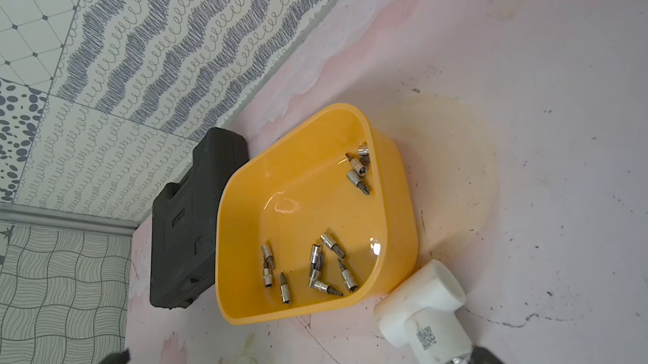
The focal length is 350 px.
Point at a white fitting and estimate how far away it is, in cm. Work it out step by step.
Pixel: (415, 315)
Opposite edges: (401, 347), (465, 296)
Apparent span = √((465 - 401)² + (347 - 296)²) = 82 px
True span ≈ 5.7 cm
Distance from the camera = focal length · true span / apparent span = 350 · 5.7 / 82 = 24.3 cm
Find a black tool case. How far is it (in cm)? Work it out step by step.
Pixel: (186, 205)
Opposite edges: (165, 307), (215, 127)
Apparent span = √((215 - 165)² + (307 - 127)²) = 187 px
True span ≈ 27.0 cm
Distance from the camera = focal length · true span / apparent span = 350 · 27.0 / 187 = 50.5 cm
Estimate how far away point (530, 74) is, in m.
0.26
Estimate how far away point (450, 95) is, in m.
0.31
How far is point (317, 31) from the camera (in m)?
0.48
